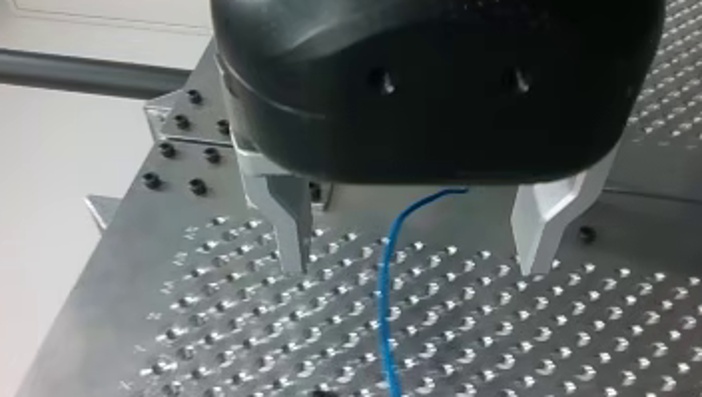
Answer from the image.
[INFO] the point at column 168, row 2 camera depth: 175.2 cm
[INFO] larger camera distance the point at column 218, row 154 or the point at column 94, row 292: the point at column 218, row 154
[INFO] the point at column 611, row 270/the point at column 202, row 28 farther from lens: the point at column 202, row 28
